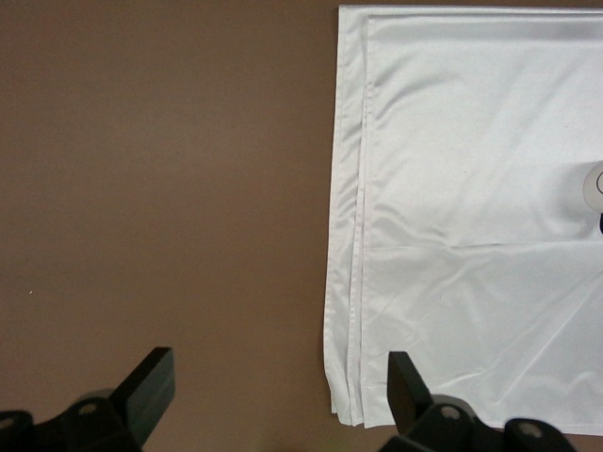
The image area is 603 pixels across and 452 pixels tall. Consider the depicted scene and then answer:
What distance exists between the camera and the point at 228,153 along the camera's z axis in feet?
1.918

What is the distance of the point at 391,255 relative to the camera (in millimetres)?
606

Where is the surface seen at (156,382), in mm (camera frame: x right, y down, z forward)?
(-55, 57, 135)

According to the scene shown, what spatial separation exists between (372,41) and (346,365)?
529 millimetres

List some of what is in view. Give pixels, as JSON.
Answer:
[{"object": "mug", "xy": [592, 194]}]

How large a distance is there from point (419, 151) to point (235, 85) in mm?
308

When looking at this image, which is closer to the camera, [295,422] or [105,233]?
[105,233]

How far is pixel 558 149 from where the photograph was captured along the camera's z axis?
0.574 m

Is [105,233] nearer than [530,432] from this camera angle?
No

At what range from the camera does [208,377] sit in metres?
0.648

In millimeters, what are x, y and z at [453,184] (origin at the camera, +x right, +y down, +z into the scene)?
(240, -74, 585)

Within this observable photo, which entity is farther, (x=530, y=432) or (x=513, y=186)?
(x=513, y=186)

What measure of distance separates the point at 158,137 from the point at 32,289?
1.138ft

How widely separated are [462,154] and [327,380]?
444 mm

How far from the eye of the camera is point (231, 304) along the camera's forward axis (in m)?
0.625

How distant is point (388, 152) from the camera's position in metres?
0.579

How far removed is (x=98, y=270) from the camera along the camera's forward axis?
618mm

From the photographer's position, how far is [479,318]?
62.2 centimetres
